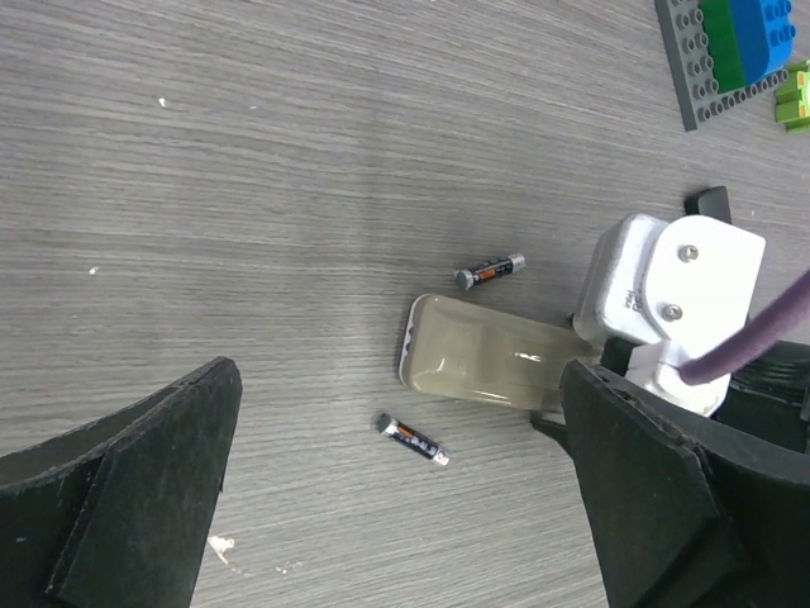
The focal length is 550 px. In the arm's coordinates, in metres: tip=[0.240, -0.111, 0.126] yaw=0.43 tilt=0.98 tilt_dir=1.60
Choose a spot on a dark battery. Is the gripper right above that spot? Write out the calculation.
Dark battery: pixel (391, 430)
Where the gripper would land: (283, 346)
Gap right in the picture ≈ 0.051 m
Gap up in the picture ≈ -0.042 m
Picture right, in the arm's axes = (cos(yaw), sin(yaw)) = (cos(0.43), sin(0.43)) = (0.909, 0.417)
Picture up, in the arm's axes = (-sin(yaw), cos(yaw)) = (-0.417, 0.909)
Move = gap right · picture right + gap up · picture up = 0.051 · (0.909, 0.417) + (-0.042) · (-0.417, 0.909) = (0.064, -0.017) m
Goal = tip + move = (0.240, -0.111) + (0.064, -0.017) = (0.304, -0.128) m
Distance to move = √(0.064² + (-0.017)²) = 0.066 m
Lined up (within 0.02 m)? 0.066 ≥ 0.02, so no
